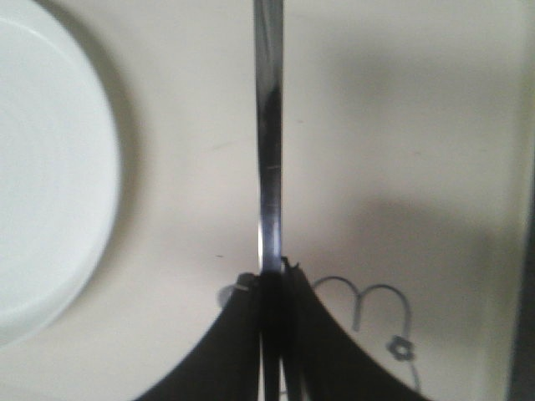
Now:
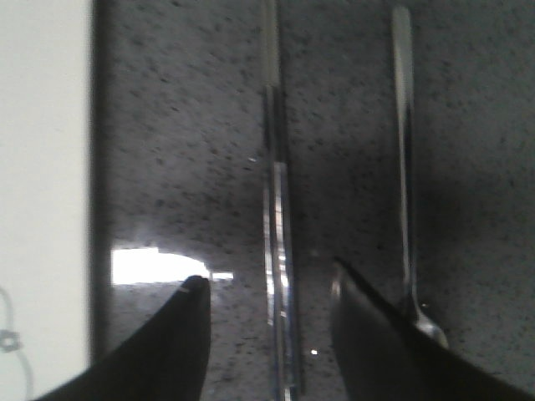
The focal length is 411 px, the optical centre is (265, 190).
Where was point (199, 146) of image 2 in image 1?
out of view
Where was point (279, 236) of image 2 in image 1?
out of view
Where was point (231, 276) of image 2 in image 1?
out of view
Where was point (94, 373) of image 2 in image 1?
on the gripper
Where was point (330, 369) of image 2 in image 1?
out of view
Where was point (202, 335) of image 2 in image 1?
on the gripper
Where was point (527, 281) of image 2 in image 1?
out of view
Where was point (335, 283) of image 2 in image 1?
on the gripper
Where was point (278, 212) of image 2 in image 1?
out of view
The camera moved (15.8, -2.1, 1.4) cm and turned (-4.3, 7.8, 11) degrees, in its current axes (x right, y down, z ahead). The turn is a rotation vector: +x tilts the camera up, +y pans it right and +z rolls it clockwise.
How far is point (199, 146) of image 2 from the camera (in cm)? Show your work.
In image 1: out of view, so can't triangulate
Depth ≈ 18.5 cm
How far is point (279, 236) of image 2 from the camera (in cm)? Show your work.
In image 1: out of view, so can't triangulate
Depth ≈ 18.8 cm
